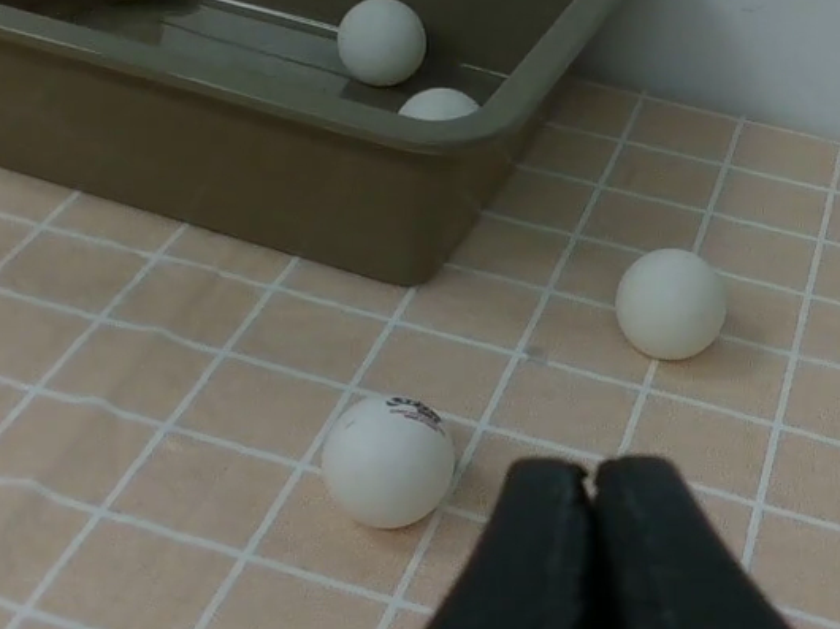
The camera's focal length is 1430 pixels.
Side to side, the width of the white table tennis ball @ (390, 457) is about 0.04 m.
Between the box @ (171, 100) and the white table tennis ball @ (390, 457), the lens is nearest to the white table tennis ball.
